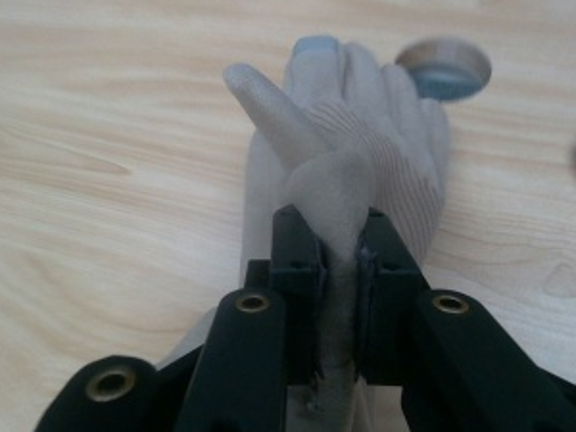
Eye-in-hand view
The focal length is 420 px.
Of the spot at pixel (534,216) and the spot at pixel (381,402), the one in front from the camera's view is the spot at pixel (381,402).
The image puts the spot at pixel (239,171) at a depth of 20.8 centimetres.
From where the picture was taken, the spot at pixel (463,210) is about 17.9 centimetres away.
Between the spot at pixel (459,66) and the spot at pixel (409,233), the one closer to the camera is the spot at pixel (409,233).
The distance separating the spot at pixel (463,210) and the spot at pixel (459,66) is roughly 9.0 centimetres.
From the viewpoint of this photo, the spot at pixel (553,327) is 15.0 centimetres away.
